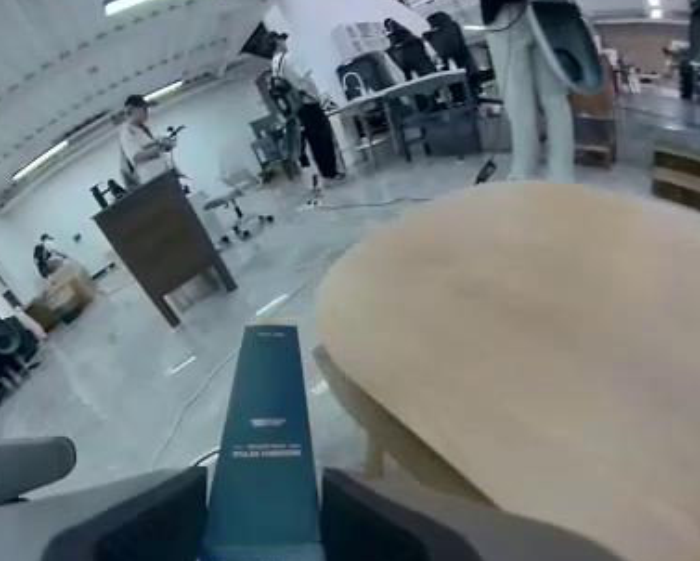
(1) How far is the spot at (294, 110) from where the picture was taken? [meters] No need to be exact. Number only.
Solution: 2.7
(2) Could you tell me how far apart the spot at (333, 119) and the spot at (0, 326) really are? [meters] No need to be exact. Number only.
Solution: 4.6
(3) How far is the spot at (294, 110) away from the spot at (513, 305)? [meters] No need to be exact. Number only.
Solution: 3.0
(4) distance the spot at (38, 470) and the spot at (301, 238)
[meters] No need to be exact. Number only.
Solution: 1.9
